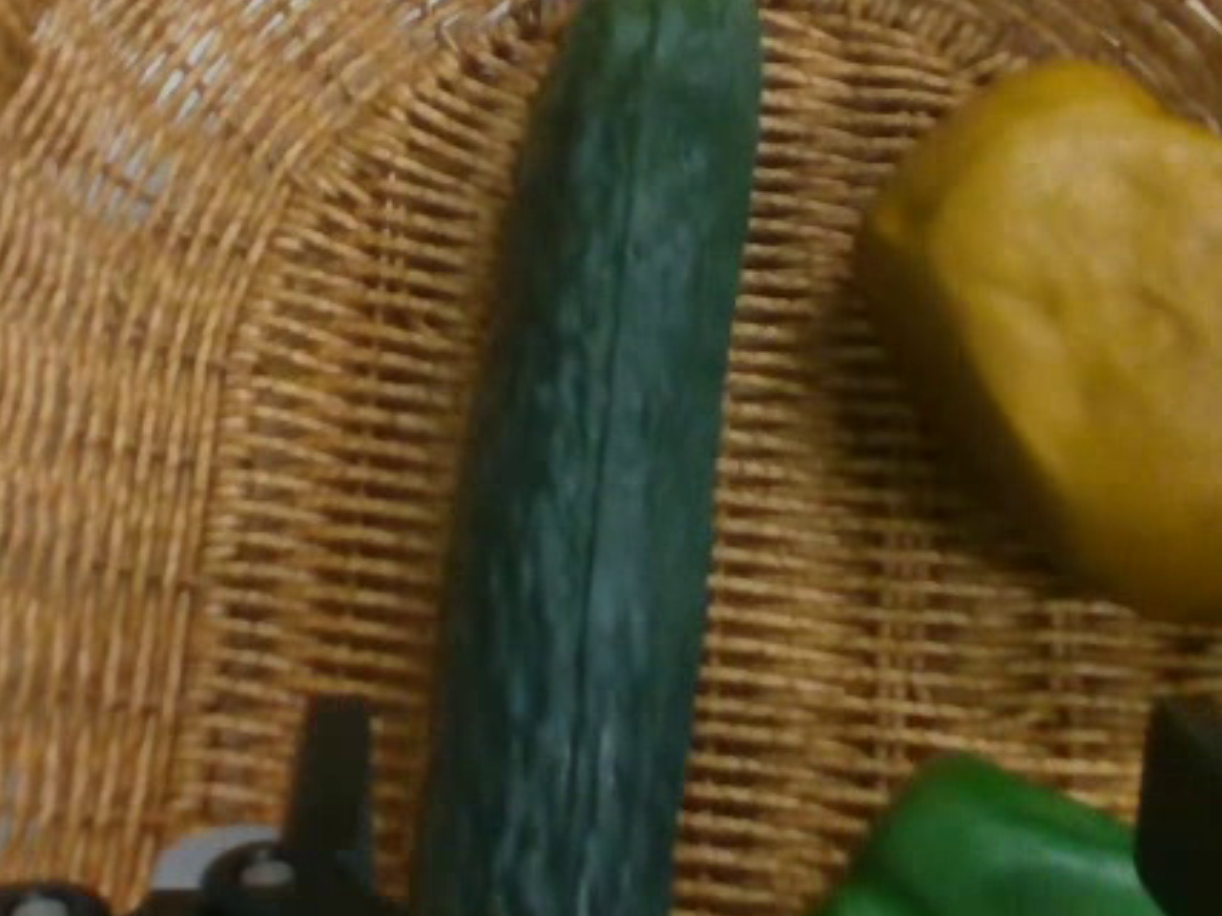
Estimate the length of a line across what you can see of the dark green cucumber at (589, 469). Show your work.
True size ≈ 3.7 cm
Edges: (467, 456), (715, 483)
Size in pixels = sqrt((715 - 467)^2 + (483 - 456)^2) = 249 px
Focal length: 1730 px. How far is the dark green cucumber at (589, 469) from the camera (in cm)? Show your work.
Distance from the camera = focal length * true size / size in pixels = 1730 * 3.7 / 249 = 25.7 cm
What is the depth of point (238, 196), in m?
0.317
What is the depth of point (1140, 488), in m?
0.244
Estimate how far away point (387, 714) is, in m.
0.294
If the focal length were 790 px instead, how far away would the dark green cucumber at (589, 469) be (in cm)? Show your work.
Distance from the camera = focal length * true size / size in pixels = 790 * 3.7 / 249 = 11.7 cm
